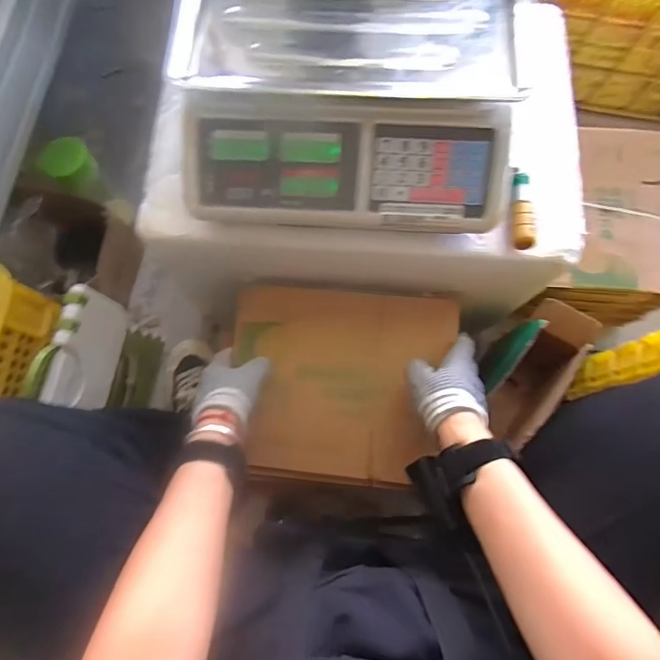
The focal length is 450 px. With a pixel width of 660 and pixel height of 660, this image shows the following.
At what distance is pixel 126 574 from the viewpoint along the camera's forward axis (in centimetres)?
32.8

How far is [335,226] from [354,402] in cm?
22.3

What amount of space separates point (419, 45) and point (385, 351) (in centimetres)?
33.1

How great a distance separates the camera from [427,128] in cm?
44.2

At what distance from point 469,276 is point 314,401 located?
0.245m

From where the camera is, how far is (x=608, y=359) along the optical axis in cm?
62.1

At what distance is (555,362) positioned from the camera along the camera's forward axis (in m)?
0.722

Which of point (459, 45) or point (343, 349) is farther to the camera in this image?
point (343, 349)

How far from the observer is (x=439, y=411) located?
17.00 inches

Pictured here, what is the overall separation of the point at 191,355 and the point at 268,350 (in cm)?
22.0

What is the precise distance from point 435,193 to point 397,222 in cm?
4.6

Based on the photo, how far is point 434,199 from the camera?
45.6 cm

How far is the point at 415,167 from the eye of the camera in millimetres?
446

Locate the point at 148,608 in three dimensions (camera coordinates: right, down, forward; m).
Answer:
(-0.128, 0.195, 0.308)

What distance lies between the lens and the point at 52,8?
0.530 meters

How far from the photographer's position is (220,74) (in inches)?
16.06

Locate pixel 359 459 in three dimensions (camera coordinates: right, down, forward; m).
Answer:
(0.035, 0.158, 0.554)

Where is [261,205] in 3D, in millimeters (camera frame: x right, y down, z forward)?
(-73, -130, 459)

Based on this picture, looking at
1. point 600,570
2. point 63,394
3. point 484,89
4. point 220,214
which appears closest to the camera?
point 600,570

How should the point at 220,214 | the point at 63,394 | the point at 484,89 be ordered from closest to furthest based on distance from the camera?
the point at 484,89
the point at 220,214
the point at 63,394

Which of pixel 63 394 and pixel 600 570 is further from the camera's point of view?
pixel 63 394

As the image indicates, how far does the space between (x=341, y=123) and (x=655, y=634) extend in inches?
18.03

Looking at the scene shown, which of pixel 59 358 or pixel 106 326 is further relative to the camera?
pixel 106 326
